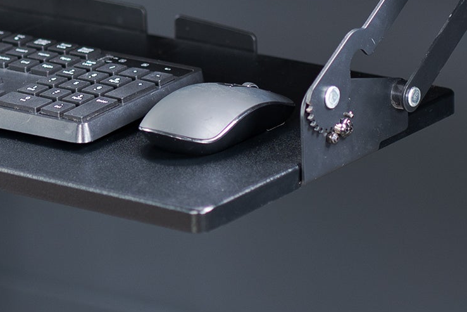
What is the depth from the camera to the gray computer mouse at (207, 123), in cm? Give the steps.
Edge pixels: (139, 128), (293, 103)
Actual size across the line of sight ~ 8.4 cm
Apparent size = sqrt((293 - 139)**2 + (128 - 103)**2) = 156 px
Focal length ~ 4090 px
Distance from the camera = focal length * actual size / apparent size = 4090 * 8.4 / 156 = 220.2 cm
